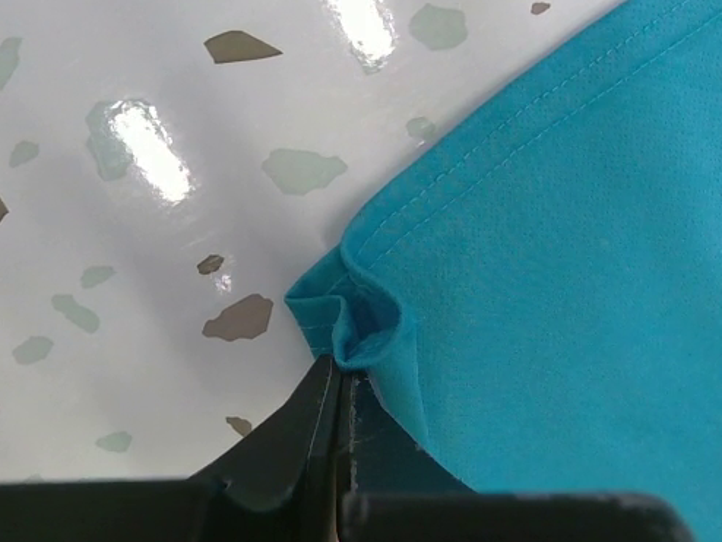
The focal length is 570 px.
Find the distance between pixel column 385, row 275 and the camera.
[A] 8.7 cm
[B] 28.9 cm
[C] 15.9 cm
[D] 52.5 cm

[C]

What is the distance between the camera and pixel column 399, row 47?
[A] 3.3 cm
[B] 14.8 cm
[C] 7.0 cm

[B]

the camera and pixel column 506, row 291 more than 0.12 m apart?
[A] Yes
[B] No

[A]

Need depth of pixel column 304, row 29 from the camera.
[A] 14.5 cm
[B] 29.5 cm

[A]

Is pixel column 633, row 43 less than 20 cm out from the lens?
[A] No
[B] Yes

[B]

